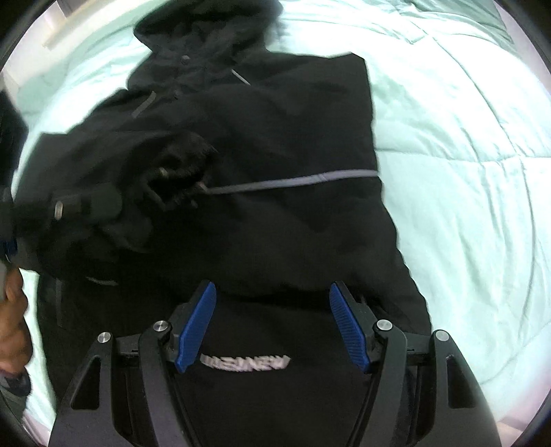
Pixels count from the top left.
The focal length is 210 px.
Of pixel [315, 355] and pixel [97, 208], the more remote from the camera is pixel [315, 355].
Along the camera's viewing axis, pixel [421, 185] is 0.291 meters out.
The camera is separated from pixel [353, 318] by 0.081 meters.
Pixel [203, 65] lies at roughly 0.226 meters from the camera.
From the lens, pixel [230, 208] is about 0.189 meters away.
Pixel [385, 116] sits 0.318 meters from the camera.
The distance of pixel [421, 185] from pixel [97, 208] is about 0.413 meters.
